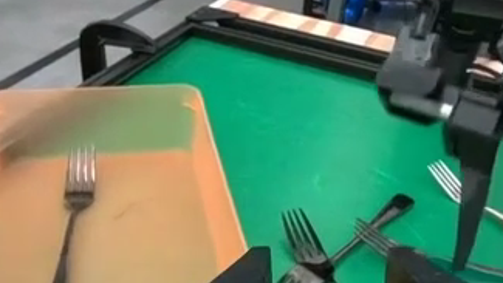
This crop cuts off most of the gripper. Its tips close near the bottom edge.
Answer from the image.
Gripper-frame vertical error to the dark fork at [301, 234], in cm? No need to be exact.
13 centimetres down.
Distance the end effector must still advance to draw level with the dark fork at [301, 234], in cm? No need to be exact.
Approx. 28 centimetres.
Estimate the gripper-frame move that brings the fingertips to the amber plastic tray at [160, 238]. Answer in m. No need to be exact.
0.11 metres left; 0.12 metres down; 0.26 metres forward.
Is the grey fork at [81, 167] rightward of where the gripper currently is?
No.
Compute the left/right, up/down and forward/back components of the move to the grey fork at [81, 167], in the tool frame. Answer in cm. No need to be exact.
19 centimetres left; 9 centimetres down; 33 centimetres forward.
